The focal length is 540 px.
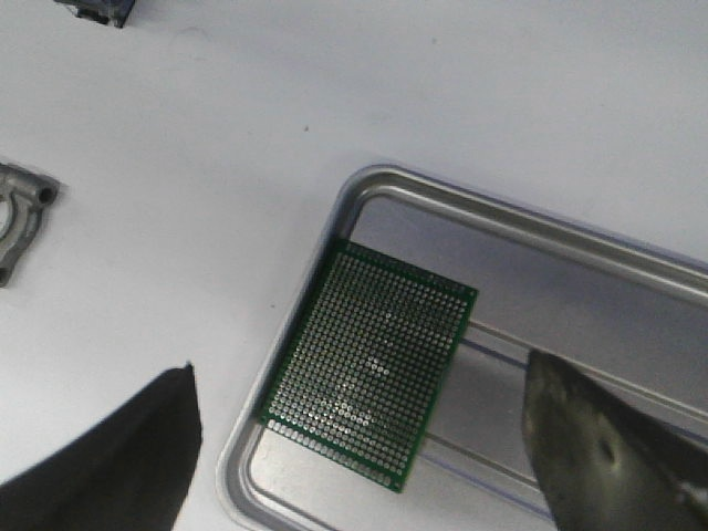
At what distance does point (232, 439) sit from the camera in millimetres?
198

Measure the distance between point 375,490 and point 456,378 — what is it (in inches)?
1.93

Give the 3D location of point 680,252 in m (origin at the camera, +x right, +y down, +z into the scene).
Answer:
(0.113, 0.000, 0.192)

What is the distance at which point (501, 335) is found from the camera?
197 millimetres

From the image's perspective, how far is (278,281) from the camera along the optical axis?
21.8 centimetres

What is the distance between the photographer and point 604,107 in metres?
0.209

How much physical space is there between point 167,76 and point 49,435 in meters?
0.160

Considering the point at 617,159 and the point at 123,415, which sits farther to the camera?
the point at 617,159

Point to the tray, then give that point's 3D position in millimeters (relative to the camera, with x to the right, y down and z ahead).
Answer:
[465,210], at (41, -17, 208)

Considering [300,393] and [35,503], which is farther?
[300,393]

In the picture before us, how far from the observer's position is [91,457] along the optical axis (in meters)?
0.080

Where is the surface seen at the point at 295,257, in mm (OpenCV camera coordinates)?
(-25, 1, 219)

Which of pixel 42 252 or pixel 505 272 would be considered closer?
pixel 505 272

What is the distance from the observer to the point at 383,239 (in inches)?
8.36

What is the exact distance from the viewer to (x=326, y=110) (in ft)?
0.758

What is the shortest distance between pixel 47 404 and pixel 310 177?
0.457 ft

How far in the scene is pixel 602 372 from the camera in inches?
7.41

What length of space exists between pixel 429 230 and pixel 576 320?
0.062m
